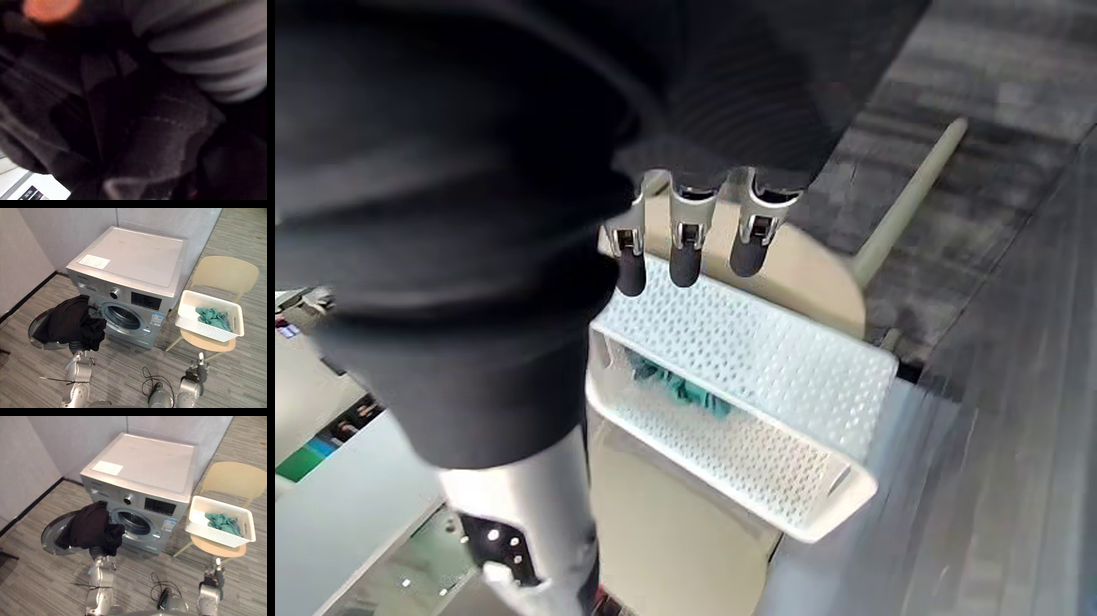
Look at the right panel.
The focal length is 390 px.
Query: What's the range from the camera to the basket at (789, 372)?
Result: Around 38.8 cm.
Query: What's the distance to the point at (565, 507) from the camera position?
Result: That's 7.1 cm.
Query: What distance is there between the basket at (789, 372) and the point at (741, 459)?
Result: The distance is about 24.2 cm.
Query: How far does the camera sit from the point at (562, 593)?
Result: Around 7.7 cm.
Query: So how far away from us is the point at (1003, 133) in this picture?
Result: 55.1 cm, roughly.
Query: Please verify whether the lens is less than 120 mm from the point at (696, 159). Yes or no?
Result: yes
